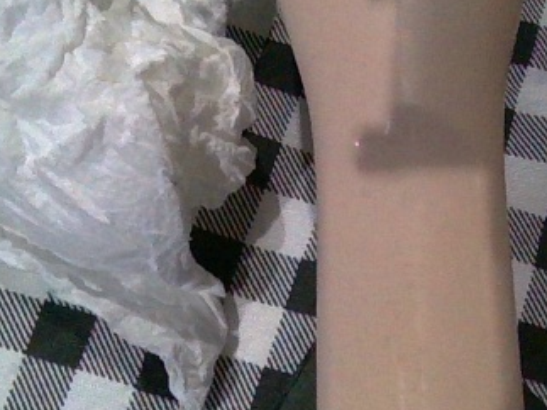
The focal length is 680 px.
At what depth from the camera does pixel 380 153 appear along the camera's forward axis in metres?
0.08

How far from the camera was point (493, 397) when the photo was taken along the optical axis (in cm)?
7.2

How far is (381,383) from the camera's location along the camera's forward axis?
72 millimetres

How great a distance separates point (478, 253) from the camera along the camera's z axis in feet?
0.25

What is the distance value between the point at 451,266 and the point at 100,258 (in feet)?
0.16

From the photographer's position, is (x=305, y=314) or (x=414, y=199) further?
(x=305, y=314)

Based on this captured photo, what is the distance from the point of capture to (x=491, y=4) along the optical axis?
0.272 ft

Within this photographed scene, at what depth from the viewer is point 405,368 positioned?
0.236 feet

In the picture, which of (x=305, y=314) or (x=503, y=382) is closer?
(x=503, y=382)

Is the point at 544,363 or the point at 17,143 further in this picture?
the point at 544,363

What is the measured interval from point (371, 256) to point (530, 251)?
5.7 centimetres

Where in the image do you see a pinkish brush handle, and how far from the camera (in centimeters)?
[408, 188], 7.8 centimeters

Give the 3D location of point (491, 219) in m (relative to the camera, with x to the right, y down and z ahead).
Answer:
(0.026, 0.002, 0.078)

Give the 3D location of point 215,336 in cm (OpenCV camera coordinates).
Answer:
(-0.9, 2.2, 11.4)

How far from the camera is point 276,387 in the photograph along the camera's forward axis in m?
0.12

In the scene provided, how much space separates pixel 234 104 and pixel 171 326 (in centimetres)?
3.7

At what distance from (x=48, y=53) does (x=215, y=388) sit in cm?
6.0

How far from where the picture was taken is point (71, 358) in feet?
0.39
